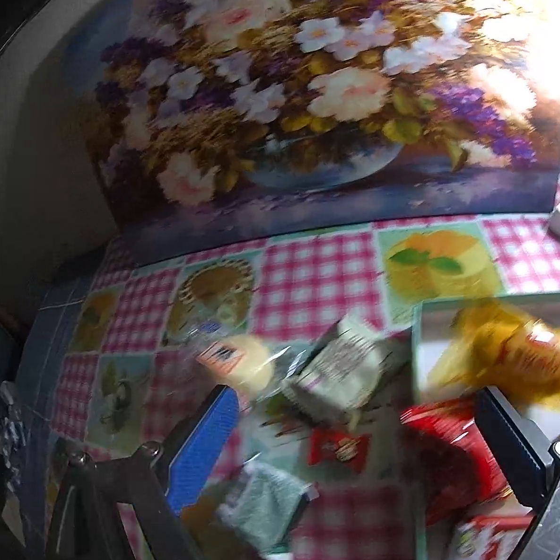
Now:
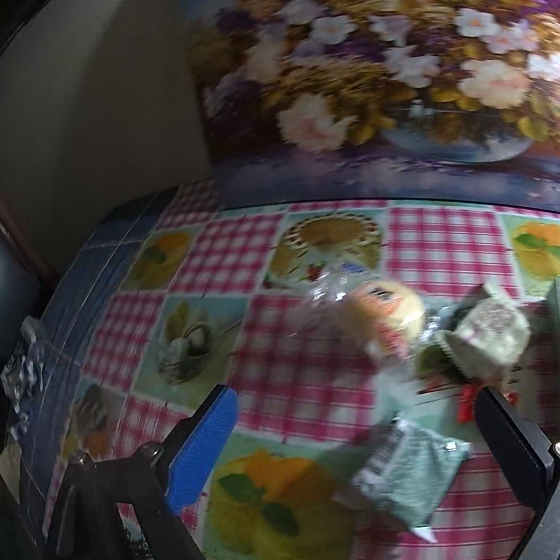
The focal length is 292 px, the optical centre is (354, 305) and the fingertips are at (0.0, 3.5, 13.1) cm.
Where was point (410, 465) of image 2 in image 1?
[255, 502]
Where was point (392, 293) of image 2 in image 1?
[235, 350]
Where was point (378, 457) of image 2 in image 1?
[232, 494]
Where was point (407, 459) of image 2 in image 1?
[252, 498]
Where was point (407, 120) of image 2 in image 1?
[265, 158]
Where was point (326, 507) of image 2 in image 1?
[209, 531]
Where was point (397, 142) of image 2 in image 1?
[260, 182]
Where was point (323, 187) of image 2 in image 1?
[209, 236]
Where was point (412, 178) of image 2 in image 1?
[283, 213]
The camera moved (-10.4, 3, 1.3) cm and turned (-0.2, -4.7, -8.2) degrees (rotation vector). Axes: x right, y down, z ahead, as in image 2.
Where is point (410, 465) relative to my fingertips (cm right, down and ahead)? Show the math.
In image 1: (255, 502)
Lens distortion: too large to triangulate
Depth ≈ 14.8 cm
Right of the camera ≈ 3.3 cm
Down from the camera ≈ 9.2 cm
From the fingertips = (right, down, depth) − fingertips = (3.3, 9.2, 14.8) − (0.0, 3.5, 13.1) = (3.3, 5.7, 1.7) cm
Is that point where the fingertips would close? no
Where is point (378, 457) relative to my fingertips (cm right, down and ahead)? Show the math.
In image 1: (232, 494)
Lens distortion: too large to triangulate
Depth ≈ 15.3 cm
Right of the camera ≈ 1.4 cm
Down from the camera ≈ 8.8 cm
From the fingertips = (right, down, depth) − fingertips = (1.4, 8.8, 15.3) − (0.0, 3.5, 13.1) = (1.4, 5.3, 2.2) cm
Is that point where the fingertips would close? no
